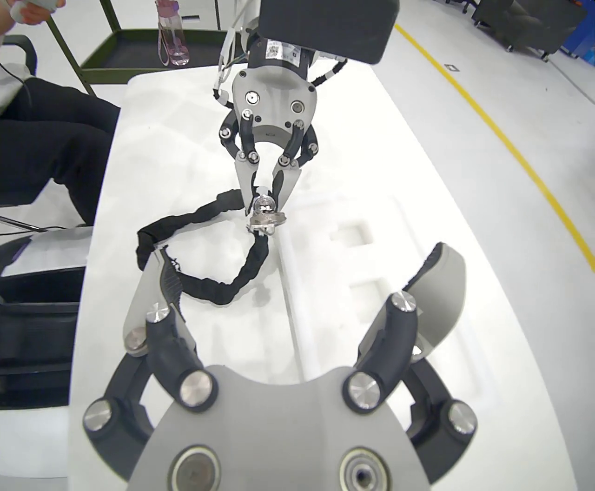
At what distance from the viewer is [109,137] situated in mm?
493

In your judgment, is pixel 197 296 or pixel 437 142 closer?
pixel 197 296

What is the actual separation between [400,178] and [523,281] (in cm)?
118.2

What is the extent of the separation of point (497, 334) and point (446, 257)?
32.8 cm

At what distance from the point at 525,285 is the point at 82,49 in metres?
3.316

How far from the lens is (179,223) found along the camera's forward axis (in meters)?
0.333

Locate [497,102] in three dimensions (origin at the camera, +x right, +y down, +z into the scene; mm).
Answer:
(1769, -1163, 1659)

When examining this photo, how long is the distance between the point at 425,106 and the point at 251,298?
1949mm

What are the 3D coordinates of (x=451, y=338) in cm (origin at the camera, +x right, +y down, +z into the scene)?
(19.6, 11.6, 25.1)

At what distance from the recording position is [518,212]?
117.8 centimetres

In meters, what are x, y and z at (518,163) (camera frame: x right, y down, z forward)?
(1.575, -0.522, 1.354)

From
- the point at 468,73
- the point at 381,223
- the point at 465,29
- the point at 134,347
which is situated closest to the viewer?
the point at 134,347

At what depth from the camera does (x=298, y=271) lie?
0.912 ft

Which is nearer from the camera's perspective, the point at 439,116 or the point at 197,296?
the point at 197,296

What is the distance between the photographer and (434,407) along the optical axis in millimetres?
66

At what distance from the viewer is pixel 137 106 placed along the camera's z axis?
1.460 ft

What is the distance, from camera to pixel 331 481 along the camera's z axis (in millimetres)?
44

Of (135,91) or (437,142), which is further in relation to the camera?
(437,142)

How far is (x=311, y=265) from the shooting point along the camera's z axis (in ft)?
0.930

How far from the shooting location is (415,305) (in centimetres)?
7.5

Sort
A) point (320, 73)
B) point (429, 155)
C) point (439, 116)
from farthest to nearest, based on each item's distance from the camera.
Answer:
point (439, 116) → point (429, 155) → point (320, 73)

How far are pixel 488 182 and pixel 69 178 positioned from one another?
1.897 m

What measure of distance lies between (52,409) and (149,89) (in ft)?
2.299
